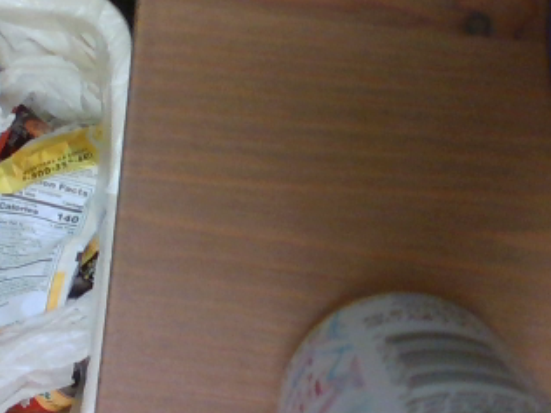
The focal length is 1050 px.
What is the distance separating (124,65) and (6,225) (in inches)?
4.75

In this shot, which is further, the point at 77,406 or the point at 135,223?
the point at 77,406

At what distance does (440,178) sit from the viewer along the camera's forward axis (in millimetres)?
239

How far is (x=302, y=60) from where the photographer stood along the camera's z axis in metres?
0.234

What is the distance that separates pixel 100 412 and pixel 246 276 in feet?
0.150

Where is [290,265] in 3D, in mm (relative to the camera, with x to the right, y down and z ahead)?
(3, 13, 242)

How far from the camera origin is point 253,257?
241 mm

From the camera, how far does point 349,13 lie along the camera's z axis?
9.15 inches

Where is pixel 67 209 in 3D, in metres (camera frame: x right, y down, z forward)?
(-0.124, 0.002, 0.629)

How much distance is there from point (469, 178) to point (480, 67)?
0.025 meters

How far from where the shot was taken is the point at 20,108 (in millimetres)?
655

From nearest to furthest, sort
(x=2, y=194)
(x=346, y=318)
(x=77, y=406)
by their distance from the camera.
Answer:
(x=346, y=318)
(x=2, y=194)
(x=77, y=406)

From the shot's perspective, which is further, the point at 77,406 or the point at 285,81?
the point at 77,406

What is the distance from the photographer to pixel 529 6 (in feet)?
0.766

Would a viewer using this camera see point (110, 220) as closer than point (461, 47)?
No

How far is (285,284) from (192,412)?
0.036 meters

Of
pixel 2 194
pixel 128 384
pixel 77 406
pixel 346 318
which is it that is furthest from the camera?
pixel 77 406

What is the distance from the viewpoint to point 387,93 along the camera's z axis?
0.773ft

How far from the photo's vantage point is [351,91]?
0.235m

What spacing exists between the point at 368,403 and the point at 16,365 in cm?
53.2

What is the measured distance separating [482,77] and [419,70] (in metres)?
0.014

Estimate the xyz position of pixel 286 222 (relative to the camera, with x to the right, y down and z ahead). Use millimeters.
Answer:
(3, 4, 240)

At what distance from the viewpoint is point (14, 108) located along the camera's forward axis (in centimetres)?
65.3
